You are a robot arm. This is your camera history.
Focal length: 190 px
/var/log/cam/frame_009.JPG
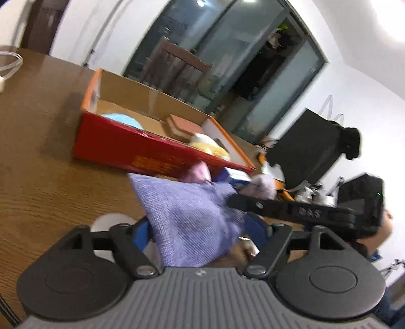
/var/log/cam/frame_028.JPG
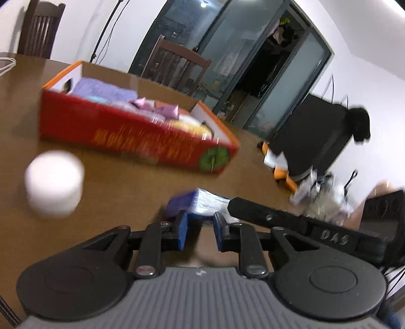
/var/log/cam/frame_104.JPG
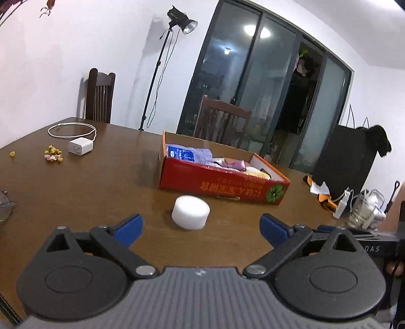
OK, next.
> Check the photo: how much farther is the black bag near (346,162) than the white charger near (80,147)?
23.3 centimetres
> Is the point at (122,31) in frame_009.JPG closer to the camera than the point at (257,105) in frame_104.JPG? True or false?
True
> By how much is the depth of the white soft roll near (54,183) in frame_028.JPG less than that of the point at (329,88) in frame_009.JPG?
234.2 centimetres
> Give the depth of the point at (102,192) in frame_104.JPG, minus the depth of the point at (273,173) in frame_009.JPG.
-41.4 centimetres
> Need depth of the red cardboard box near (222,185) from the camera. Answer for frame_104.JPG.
41.2 centimetres
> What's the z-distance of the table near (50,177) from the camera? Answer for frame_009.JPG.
16.5 centimetres
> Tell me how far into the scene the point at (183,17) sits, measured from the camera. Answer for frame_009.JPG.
147.7 centimetres
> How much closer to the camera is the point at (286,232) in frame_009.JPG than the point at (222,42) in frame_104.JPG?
175.4 centimetres
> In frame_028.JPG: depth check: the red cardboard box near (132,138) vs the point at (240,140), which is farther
The point at (240,140)
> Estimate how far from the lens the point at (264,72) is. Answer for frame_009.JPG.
224.1 centimetres
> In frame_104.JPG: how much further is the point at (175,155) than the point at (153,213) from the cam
19.0 centimetres
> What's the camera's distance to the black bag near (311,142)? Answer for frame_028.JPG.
58.8 centimetres
